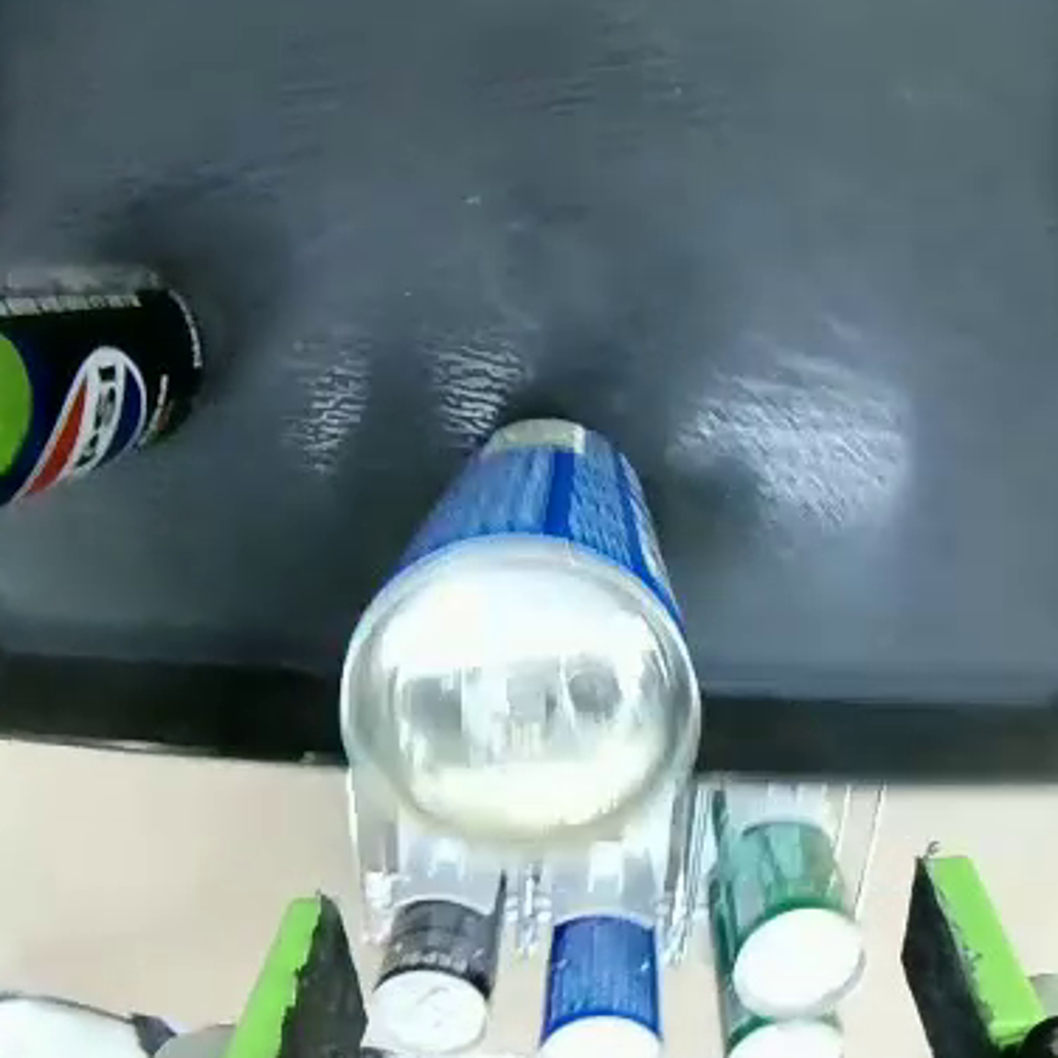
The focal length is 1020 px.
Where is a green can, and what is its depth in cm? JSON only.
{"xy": [786, 932], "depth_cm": 35.8}
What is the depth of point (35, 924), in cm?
56.1
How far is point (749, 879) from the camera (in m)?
0.39
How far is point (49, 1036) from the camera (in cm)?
71.8
